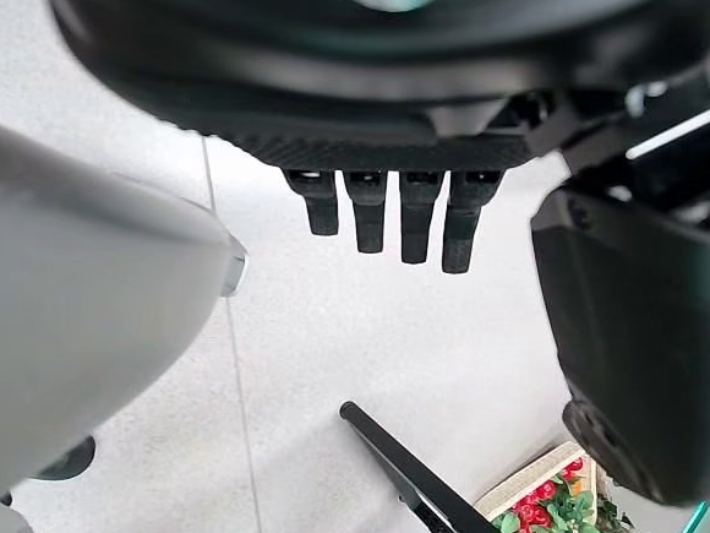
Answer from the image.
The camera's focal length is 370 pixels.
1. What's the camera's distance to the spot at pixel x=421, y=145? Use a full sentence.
The estimated depth of the spot at pixel x=421, y=145 from the camera is 7.9 centimeters.
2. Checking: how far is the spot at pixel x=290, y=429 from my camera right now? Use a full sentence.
By my estimate, the spot at pixel x=290, y=429 is 60.8 centimeters from the camera.
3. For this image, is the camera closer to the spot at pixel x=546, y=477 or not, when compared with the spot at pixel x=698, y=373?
no
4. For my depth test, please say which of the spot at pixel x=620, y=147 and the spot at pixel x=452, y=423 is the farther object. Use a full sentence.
Between the spot at pixel x=620, y=147 and the spot at pixel x=452, y=423, the greater distance from the camera belongs to the spot at pixel x=452, y=423.
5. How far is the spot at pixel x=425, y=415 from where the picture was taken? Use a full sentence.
Looking through the camera, the spot at pixel x=425, y=415 is about 78.2 centimeters away.
